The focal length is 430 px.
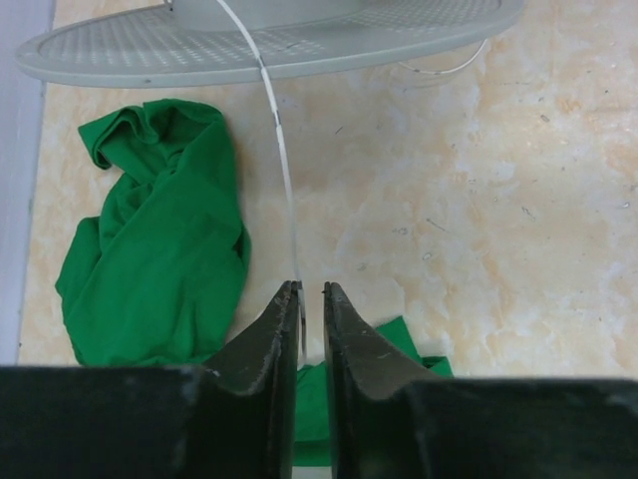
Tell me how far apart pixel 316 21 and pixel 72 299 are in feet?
1.064

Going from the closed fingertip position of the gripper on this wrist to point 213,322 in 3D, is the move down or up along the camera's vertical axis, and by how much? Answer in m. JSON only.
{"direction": "down", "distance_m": 0.042}

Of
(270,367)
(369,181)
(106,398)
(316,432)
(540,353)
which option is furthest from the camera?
(369,181)

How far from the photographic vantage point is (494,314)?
27.8 cm

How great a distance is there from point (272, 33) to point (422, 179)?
189mm

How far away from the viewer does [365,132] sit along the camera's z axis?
12.64 inches

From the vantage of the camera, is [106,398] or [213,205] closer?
[106,398]

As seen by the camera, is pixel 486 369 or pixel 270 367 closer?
pixel 270 367

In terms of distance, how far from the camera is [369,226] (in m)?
0.314

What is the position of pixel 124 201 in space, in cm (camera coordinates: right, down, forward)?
(-16.2, -3.2, 35.3)

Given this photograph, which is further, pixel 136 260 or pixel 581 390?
pixel 136 260

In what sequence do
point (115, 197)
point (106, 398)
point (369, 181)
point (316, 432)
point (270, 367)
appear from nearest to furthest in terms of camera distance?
1. point (106, 398)
2. point (270, 367)
3. point (316, 432)
4. point (369, 181)
5. point (115, 197)

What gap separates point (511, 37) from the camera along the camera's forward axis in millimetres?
289

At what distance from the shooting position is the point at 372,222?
31.3 cm

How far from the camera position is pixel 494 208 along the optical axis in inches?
11.16

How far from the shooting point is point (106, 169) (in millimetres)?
411

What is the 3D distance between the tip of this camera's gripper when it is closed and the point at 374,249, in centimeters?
16.7

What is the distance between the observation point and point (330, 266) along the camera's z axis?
322mm

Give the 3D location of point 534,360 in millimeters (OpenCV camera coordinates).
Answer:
(133, 75, 267)

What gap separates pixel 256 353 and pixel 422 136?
253mm

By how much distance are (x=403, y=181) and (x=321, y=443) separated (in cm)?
19.0

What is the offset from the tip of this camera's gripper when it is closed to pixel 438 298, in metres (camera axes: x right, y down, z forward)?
(0.083, 0.021, 0.142)

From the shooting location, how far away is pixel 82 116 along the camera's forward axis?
435 millimetres

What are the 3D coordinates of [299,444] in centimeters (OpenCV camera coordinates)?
(-1.4, 14.2, 29.7)

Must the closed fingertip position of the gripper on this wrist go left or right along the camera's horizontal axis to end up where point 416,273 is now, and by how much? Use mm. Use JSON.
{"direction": "right", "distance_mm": 69}

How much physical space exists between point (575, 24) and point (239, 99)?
24.9 centimetres

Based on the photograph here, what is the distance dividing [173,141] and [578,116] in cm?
30.6
